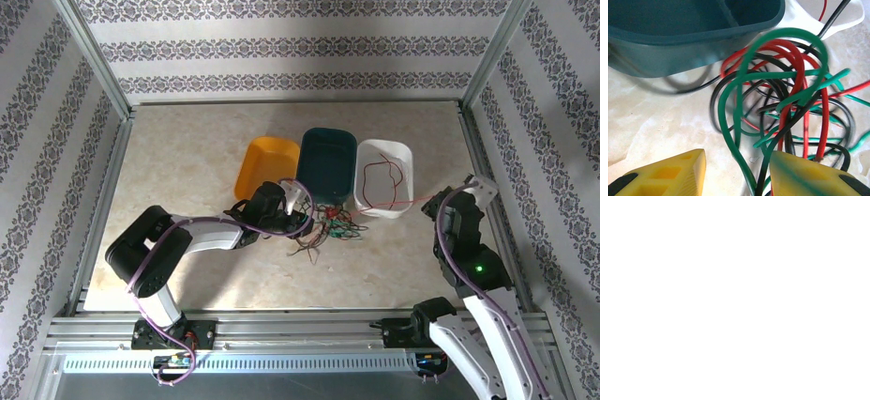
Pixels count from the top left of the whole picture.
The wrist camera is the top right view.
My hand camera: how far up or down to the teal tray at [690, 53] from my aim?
Up: 0.053 m
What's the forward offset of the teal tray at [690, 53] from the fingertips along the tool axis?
0.038 m
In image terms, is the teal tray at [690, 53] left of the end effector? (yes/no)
Yes
